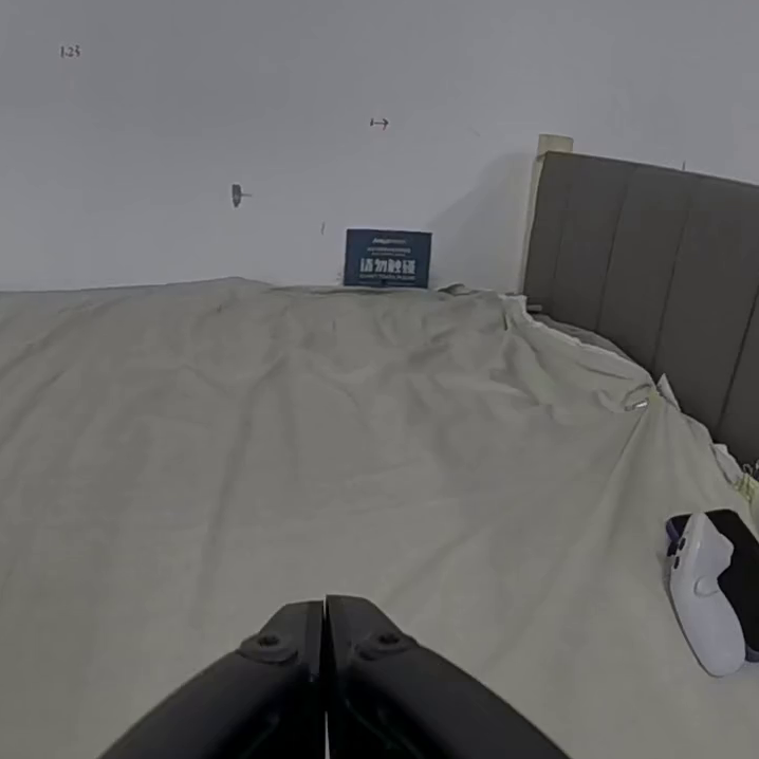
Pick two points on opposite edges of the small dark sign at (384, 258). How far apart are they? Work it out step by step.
Real size ≈ 17.5 cm
Endpoints: (345, 257), (429, 260)
Size in the image = √((429 - 345)² + (260 - 257)²) = 84 px
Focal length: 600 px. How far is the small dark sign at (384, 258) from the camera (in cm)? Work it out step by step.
Depth = focal length × real size / size in the image = 600 × 17.5 / 84 = 125.0 cm
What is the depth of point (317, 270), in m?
1.216
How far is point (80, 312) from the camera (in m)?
0.941
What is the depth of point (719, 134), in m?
1.204
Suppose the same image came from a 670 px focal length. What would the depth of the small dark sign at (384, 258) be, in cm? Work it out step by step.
Depth = focal length × real size / size in the image = 670 × 17.5 / 84 = 139.6 cm
